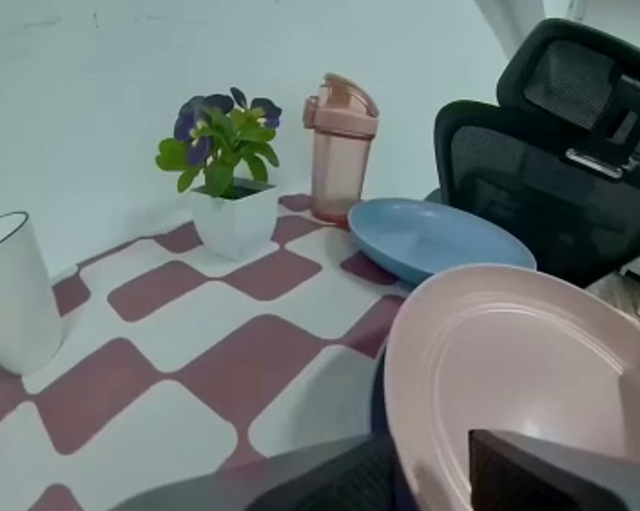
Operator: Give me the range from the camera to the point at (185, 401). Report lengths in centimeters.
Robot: Maybe 15.5 centimetres.
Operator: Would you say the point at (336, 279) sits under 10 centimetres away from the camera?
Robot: No.
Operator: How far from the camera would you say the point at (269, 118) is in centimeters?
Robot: It's roughly 27.0 centimetres from the lens.
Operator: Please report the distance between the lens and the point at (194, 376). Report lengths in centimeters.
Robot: I'd estimate 17.2 centimetres.
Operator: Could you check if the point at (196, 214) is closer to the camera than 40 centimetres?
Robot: Yes.
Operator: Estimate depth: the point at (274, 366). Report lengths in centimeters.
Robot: The point at (274, 366) sits about 18.0 centimetres away.
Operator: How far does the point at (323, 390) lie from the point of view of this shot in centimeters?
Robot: Depth: 16.3 centimetres.
